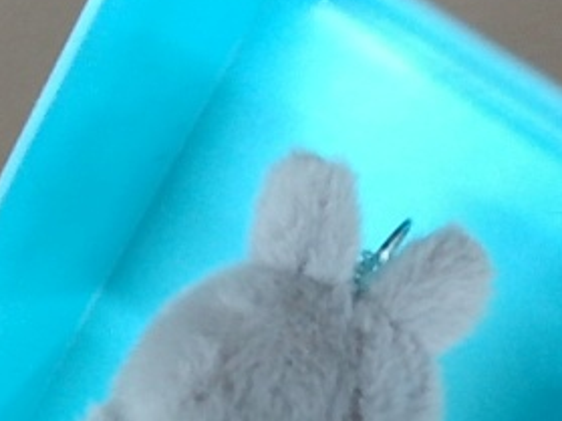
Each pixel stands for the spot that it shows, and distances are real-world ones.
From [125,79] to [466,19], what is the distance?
0.418ft

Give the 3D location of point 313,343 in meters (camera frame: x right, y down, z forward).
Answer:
(0.006, 0.026, 0.149)

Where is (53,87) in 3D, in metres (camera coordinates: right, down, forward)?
(-0.067, -0.036, 0.234)

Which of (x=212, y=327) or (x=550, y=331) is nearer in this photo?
(x=212, y=327)

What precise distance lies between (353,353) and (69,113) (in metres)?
0.139

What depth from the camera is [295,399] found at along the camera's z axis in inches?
5.51

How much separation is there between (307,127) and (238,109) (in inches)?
1.17

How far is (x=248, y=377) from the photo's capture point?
143 millimetres

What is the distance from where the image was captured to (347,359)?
0.148m

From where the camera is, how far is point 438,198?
0.303 meters

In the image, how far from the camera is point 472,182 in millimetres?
298

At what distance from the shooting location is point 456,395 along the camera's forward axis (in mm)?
312

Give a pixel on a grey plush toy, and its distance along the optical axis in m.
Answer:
(287, 399), 0.140 m

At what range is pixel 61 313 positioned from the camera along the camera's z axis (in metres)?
0.330

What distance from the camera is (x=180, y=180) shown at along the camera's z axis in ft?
1.091

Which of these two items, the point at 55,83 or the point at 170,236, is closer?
the point at 55,83

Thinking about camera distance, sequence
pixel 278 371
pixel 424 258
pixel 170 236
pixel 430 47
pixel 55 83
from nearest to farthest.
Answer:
pixel 278 371 < pixel 424 258 < pixel 55 83 < pixel 430 47 < pixel 170 236

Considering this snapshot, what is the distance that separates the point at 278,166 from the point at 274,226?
2.2cm
